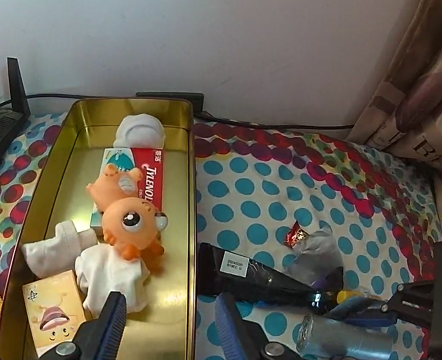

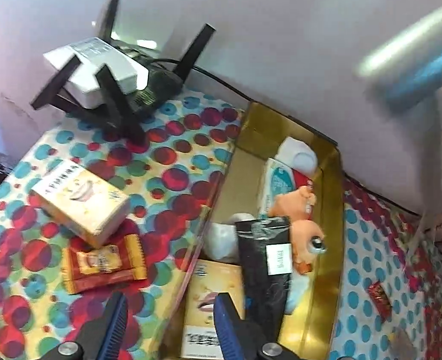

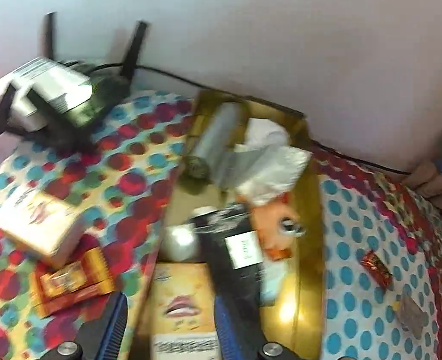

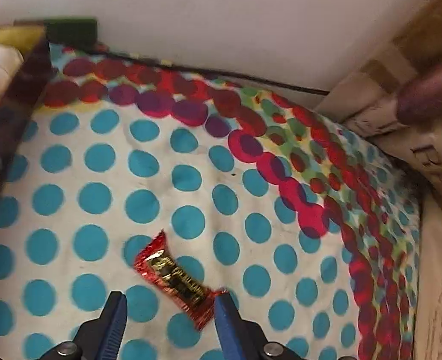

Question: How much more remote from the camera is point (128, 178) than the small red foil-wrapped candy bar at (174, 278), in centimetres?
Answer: 3.6 cm.

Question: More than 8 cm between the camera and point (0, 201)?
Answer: Yep.

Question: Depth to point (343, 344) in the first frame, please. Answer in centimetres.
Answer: 19.6 cm.

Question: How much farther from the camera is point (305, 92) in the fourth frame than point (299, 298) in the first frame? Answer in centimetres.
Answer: 6.0 cm.

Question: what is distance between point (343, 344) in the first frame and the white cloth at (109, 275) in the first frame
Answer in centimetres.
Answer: 22.3 cm.

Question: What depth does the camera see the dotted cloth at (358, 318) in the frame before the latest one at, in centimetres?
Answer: 25.9 cm.

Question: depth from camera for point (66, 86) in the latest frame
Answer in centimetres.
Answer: 19.7 cm.

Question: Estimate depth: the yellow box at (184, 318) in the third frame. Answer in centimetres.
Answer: 17.7 cm.

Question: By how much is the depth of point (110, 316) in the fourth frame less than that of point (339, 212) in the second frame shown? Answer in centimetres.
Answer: 22.3 cm.

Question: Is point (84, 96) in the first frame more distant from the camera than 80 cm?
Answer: Nope.

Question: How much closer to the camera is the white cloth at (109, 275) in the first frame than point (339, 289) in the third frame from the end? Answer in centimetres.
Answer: 5.8 cm.

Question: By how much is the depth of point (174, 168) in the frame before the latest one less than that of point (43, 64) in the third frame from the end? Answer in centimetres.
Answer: 13.0 cm.

